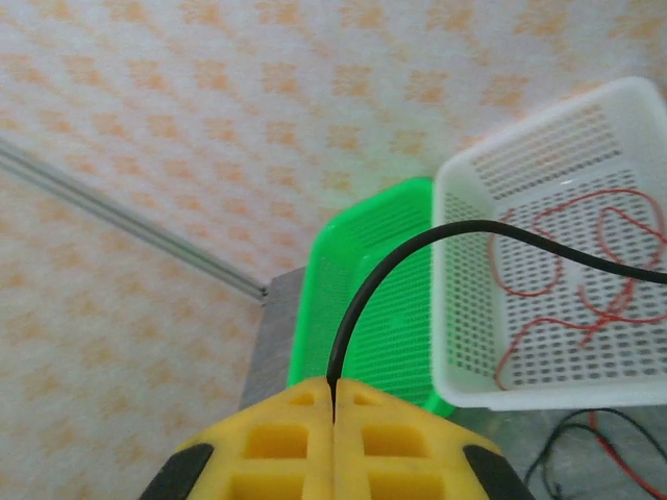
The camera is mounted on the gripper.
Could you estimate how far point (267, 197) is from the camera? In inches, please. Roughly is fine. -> 29 inches
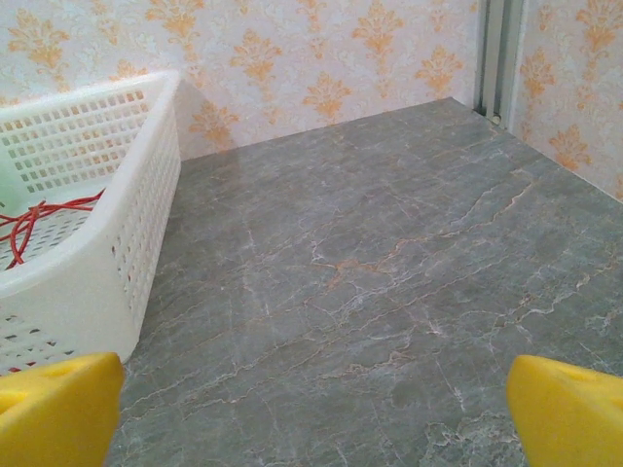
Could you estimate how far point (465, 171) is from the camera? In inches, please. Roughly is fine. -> 13 inches
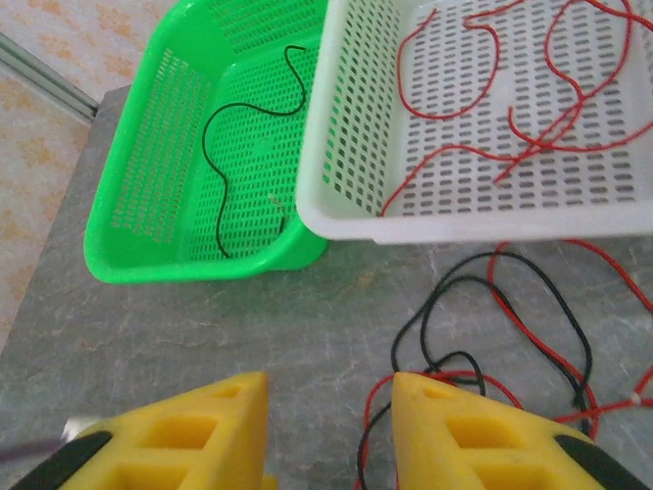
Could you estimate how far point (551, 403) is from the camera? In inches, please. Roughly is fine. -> 10 inches
